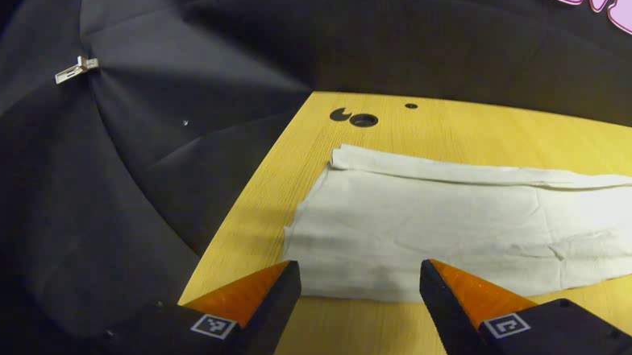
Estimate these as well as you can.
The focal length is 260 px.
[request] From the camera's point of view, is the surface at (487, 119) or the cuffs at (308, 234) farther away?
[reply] The surface at (487, 119).
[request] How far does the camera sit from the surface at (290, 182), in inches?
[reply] Roughly 13.3in.
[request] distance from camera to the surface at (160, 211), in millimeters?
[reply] Roughly 489mm.
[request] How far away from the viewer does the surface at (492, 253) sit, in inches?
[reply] Roughly 7.7in.
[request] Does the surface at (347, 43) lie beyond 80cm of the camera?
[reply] No.
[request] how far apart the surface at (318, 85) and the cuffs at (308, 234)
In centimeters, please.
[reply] Roughly 41.4cm.
